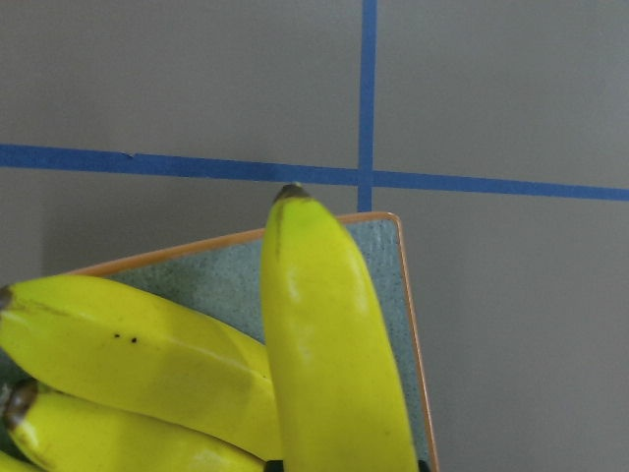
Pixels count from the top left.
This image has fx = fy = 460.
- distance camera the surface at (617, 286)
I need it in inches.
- 15.5 inches.
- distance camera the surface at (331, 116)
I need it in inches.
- 10.6 inches.
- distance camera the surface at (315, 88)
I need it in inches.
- 10.4 inches.
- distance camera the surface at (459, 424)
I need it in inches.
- 12.7 inches.
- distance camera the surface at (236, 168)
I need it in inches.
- 9.7 inches.
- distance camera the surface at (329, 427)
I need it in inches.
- 4.3 inches.
